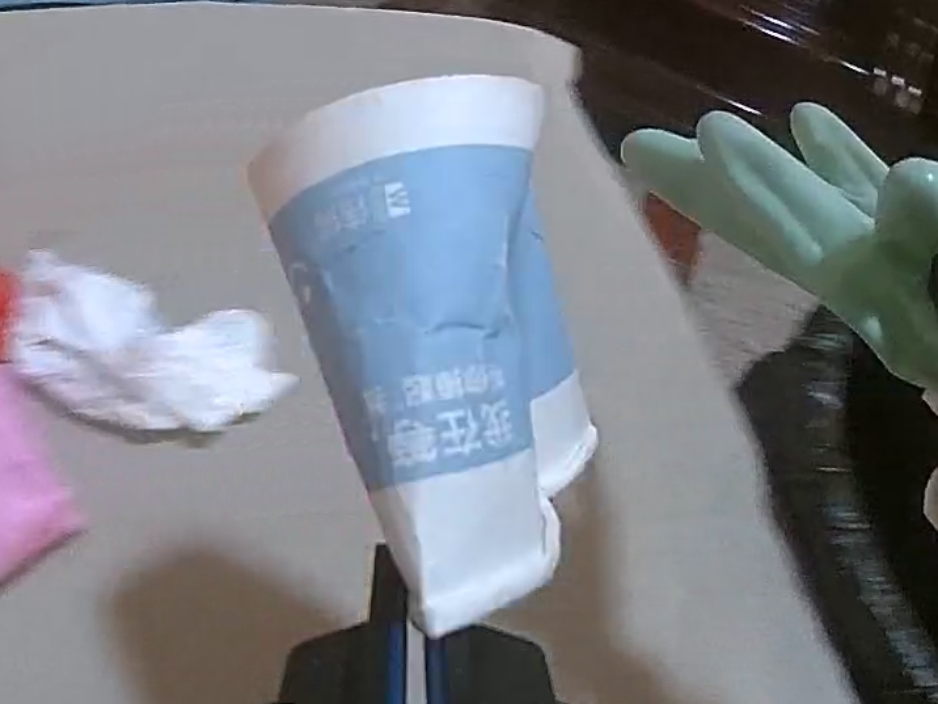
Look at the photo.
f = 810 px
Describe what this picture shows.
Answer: A gripper holds a crushed blue-and-white paper cup over a pale surface, with a crumpled white item and something pink on the left and a green glove-like hand on the right.
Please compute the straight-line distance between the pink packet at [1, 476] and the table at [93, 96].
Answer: The Euclidean distance from the pink packet at [1, 476] to the table at [93, 96] measures 29.5 centimetres.
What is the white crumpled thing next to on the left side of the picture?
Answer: It is next to a pink item at the left edge.
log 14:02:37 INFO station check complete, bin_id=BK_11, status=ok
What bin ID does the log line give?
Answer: The log line gives the bin ID as BK_11.
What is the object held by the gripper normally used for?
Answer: Holding drinks
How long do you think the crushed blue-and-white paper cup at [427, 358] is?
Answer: The true length of the crushed blue-and-white paper cup at [427, 358], not its pixel size, is 6.9 centimetres.
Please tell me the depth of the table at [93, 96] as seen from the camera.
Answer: In this image, the depth of the table at [93, 96] is roughly 44.8 centimetres.
